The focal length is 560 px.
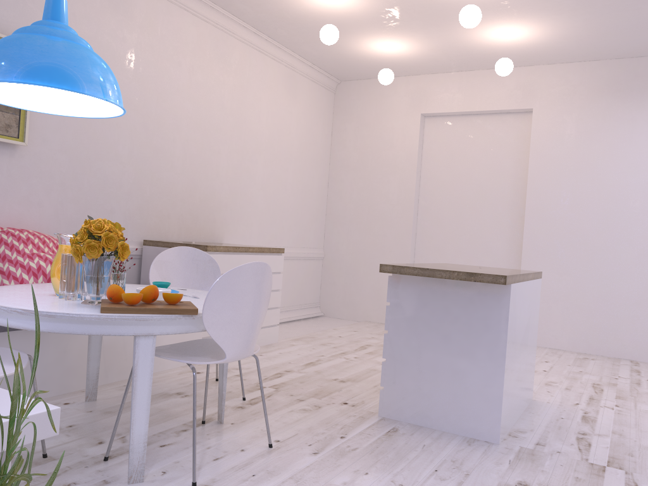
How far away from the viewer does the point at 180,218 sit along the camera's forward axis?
4.82 m

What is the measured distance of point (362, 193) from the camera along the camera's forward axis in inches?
269

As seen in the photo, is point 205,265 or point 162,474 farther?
point 205,265

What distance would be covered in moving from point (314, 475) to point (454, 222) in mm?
4572

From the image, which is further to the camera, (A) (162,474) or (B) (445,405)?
(B) (445,405)

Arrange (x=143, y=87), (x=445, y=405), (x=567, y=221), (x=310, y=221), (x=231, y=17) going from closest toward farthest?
1. (x=445, y=405)
2. (x=143, y=87)
3. (x=231, y=17)
4. (x=567, y=221)
5. (x=310, y=221)

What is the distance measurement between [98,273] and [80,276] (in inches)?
8.2

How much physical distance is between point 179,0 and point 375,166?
118 inches

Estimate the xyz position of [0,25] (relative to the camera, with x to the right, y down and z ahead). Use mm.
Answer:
(-1948, -1308, 3378)

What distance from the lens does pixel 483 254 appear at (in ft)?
20.5

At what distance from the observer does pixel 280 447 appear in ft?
8.32

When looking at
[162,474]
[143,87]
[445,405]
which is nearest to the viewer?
[162,474]

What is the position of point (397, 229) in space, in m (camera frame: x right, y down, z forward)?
(0.87, -0.16, 6.59)

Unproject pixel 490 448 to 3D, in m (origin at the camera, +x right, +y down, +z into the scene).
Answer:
(0.80, 0.99, 2.71)

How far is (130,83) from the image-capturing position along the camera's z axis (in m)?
4.25

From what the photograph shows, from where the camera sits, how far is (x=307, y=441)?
8.64ft

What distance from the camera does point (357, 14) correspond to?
4917 millimetres

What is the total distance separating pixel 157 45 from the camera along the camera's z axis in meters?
4.47

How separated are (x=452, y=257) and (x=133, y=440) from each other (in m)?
4.88

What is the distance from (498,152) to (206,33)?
3.32m

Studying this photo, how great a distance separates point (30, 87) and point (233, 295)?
4.13ft

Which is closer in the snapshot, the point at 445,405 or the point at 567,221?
the point at 445,405

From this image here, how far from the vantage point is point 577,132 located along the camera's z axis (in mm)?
5680
